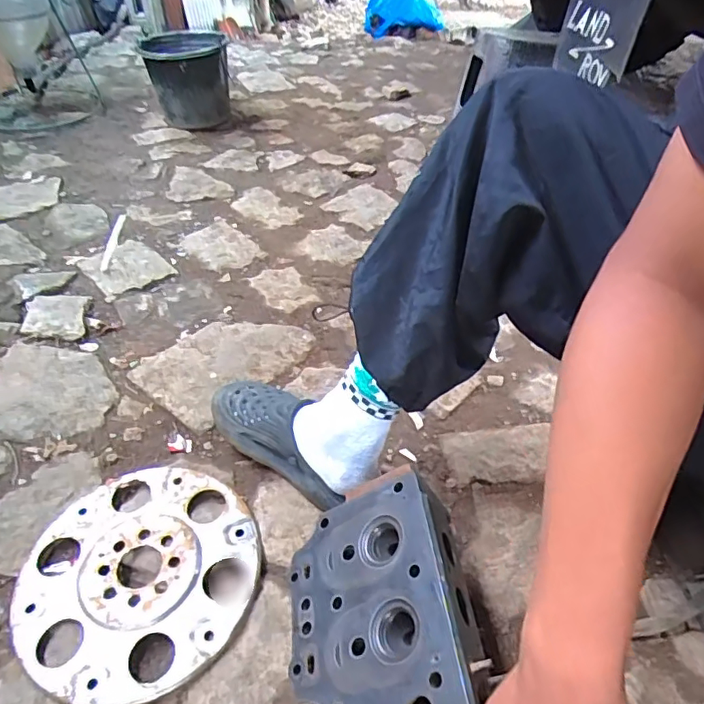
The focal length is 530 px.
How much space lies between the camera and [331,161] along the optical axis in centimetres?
150.1

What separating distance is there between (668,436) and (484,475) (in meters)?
0.449

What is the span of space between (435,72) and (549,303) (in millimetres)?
2065

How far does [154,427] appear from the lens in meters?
0.788

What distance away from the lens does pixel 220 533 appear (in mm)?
650

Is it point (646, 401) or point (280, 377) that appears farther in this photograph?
point (280, 377)

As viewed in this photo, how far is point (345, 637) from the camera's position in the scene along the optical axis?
19.49 inches

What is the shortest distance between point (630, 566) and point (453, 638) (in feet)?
0.616

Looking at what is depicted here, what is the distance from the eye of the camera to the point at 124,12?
2221 mm

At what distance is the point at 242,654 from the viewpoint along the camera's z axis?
1.865 feet

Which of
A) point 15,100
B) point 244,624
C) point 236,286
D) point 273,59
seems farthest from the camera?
point 273,59

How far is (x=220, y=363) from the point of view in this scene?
0.861 m

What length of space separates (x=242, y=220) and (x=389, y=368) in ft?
2.605

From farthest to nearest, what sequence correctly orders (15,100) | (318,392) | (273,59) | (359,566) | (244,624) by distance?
1. (273,59)
2. (15,100)
3. (318,392)
4. (244,624)
5. (359,566)

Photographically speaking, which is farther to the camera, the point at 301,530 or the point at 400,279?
the point at 301,530

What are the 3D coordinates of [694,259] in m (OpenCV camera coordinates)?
(0.189, -0.051, 0.292)

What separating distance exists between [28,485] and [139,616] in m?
0.255

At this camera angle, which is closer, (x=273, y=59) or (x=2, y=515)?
(x=2, y=515)

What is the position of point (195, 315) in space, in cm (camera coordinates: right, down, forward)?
(-28.5, -6.7, 96.8)

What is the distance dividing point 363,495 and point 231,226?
0.821 metres

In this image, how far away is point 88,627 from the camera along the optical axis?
571 mm

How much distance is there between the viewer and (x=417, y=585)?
478mm

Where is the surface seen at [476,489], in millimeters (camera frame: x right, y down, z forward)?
(172, 190, 736)
